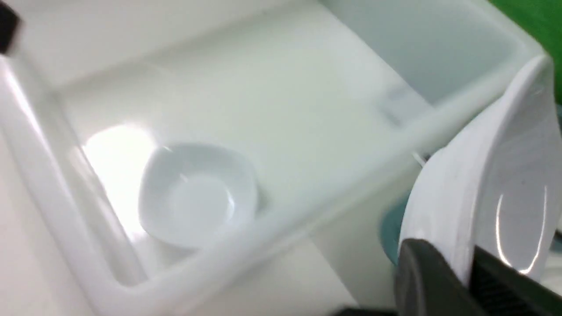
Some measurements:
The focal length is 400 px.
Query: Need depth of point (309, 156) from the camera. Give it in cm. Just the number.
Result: 50.9
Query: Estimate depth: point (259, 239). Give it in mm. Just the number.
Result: 289
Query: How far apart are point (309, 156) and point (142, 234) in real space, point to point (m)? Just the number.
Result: 0.218
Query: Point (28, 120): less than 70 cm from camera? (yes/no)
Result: Yes
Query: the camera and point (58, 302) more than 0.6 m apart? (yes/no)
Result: No
